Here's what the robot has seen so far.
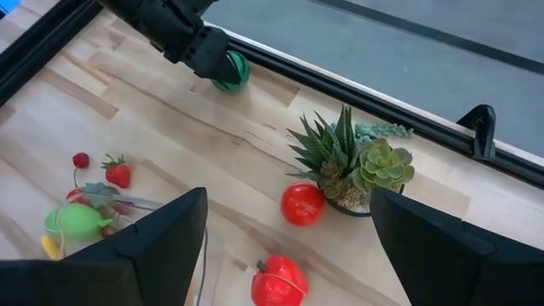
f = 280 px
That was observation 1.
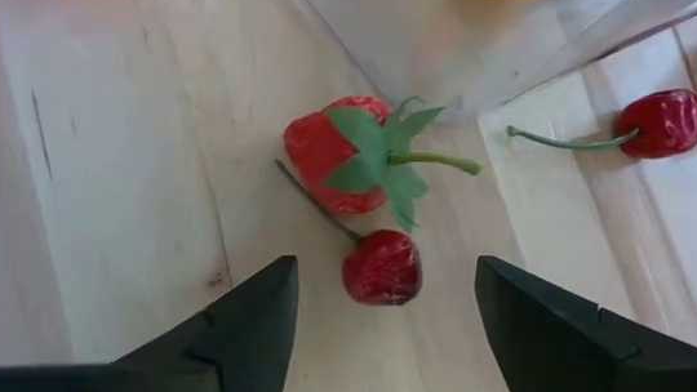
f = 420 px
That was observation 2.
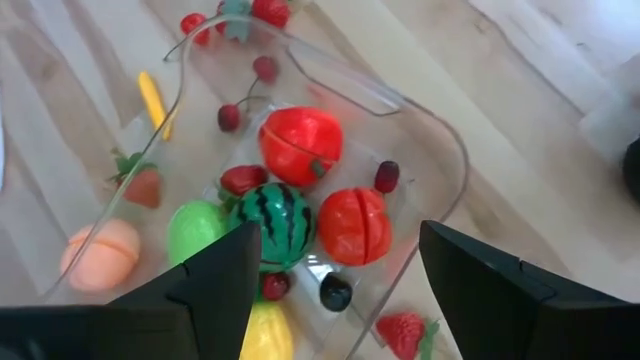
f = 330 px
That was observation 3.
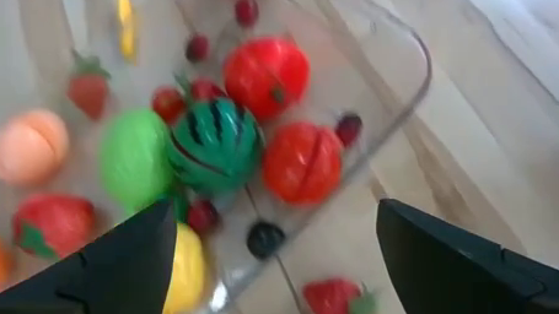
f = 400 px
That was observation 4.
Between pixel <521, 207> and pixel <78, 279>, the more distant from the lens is pixel <521, 207>.
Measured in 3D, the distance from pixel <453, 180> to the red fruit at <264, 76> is 14.9 centimetres.
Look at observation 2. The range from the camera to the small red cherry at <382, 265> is 11.1 centimetres.
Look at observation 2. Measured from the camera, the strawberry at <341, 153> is 10.5 centimetres away.
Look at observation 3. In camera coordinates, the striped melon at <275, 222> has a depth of 20.8 centimetres.
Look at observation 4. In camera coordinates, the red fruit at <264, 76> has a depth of 26.1 centimetres.
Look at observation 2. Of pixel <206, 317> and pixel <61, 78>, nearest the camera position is pixel <206, 317>.
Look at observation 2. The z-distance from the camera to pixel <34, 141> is 11.9 centimetres.
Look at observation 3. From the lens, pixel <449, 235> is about 9.2 centimetres away.
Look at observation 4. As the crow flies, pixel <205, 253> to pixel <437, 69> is 22.4 centimetres.
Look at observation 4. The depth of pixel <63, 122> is 31.4 centimetres.
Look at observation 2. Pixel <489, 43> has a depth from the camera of 14.3 centimetres.
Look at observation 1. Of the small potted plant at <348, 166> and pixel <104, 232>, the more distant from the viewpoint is pixel <104, 232>.
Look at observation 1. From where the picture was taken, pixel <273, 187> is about 38.7 centimetres away.
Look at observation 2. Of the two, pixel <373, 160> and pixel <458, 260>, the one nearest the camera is pixel <373, 160>.
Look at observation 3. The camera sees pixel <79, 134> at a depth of 30.5 centimetres.
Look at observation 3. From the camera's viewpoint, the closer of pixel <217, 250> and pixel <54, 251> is pixel <217, 250>.
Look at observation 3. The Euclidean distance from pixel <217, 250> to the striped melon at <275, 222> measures 12.8 centimetres.
